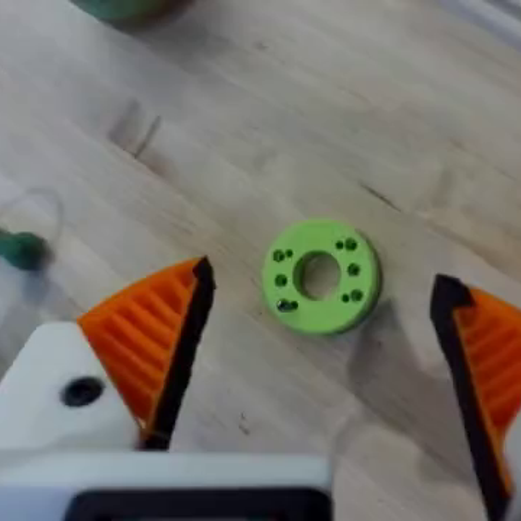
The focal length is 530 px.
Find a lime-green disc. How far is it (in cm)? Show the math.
Position in the image: (326, 316)
Edges: (262, 277), (379, 277)
Apparent size = 379 - 262 = 117 px
Real size: about 9.0 cm
Distance from the camera = focal length * real size / apparent size = 530 * 9.0 / 117 = 40.8 cm
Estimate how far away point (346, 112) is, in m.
0.431
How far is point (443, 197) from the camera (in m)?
0.396
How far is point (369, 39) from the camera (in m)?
0.436
